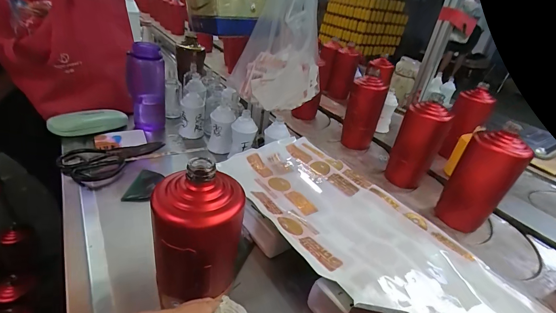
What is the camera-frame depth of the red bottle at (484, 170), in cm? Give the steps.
Opposite edges: (518, 125), (446, 225)
Actual span parallel to the image plane ≈ 20.9 cm
Span in the image = √((518 - 446)² + (225 - 125)²) = 123 px
Focal length ≈ 280 px
Distance = focal length · actual span / span in the image = 280 · 20.9 / 123 = 47.6 cm
